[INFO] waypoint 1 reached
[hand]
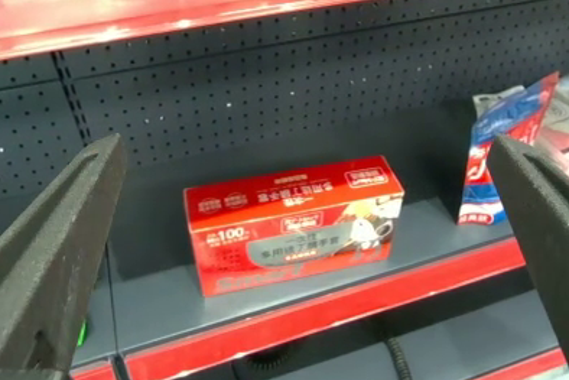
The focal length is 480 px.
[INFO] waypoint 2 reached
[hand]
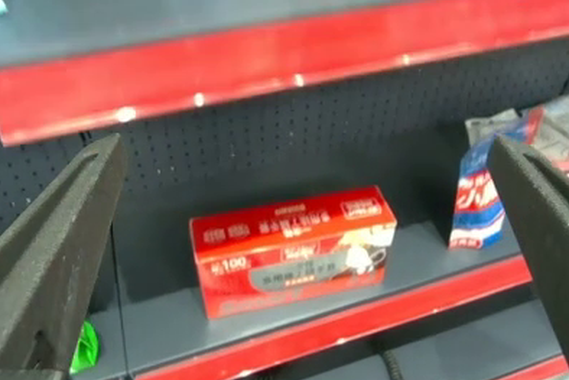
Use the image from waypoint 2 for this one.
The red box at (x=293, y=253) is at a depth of 21.8 in.
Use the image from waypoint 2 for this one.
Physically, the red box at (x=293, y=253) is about 9.4 in in length.
